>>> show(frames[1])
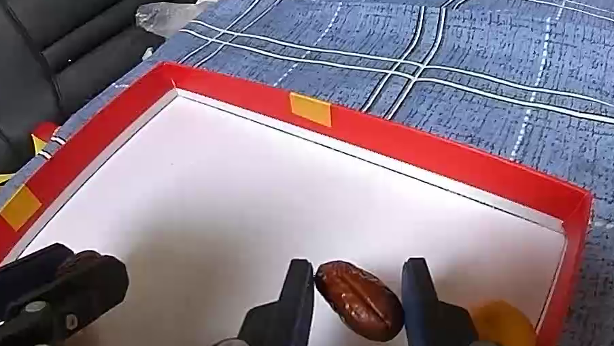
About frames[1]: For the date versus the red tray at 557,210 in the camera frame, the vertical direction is down.
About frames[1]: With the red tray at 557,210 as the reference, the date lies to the left in the picture.
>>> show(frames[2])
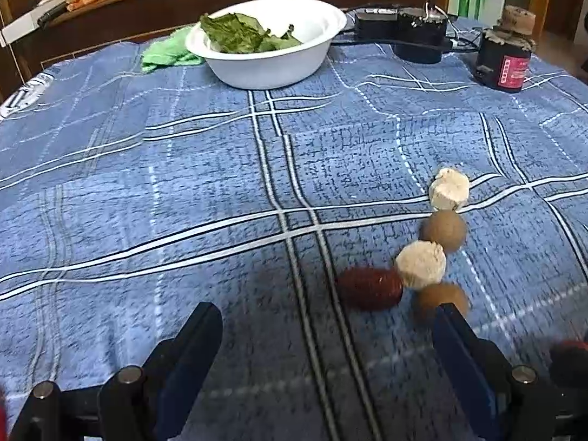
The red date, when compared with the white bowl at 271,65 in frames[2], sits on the right.
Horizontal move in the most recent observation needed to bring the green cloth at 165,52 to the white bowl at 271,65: right.
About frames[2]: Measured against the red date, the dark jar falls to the right in the image.
